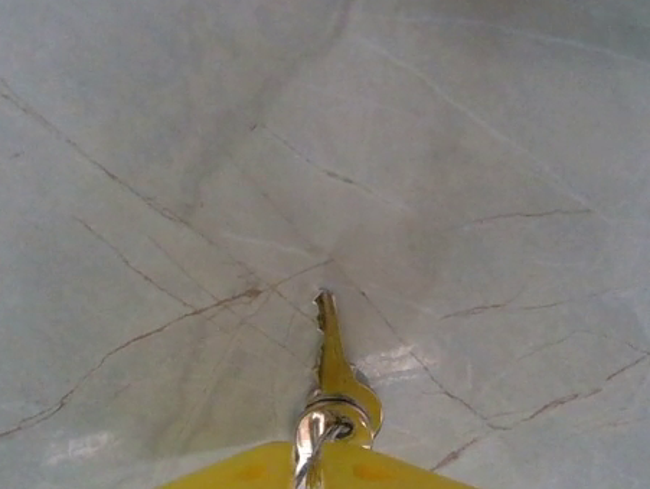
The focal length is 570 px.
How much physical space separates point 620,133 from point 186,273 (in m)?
0.078

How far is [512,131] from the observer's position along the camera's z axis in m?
0.095

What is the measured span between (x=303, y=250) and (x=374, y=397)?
0.101 ft

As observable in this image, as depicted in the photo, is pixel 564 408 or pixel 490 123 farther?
pixel 564 408

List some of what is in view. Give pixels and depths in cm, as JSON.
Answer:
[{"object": "key", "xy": [329, 368], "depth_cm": 9.8}]

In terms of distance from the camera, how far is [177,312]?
0.296 ft

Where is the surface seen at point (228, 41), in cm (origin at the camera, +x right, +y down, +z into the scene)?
(-1.4, -2.9, 8.1)

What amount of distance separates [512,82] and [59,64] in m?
0.069

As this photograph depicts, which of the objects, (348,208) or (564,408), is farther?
(564,408)

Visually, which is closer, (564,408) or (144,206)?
(144,206)

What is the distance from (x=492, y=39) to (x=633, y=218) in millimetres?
44

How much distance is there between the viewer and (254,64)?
83 mm

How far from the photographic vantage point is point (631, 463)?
4.89 inches

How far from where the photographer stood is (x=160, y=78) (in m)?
0.080

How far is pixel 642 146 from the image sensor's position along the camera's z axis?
0.335 ft

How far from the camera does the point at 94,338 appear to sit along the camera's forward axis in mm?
88

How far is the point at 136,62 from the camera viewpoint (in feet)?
0.259

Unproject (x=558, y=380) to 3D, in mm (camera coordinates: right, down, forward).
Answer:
(46, 27, 112)
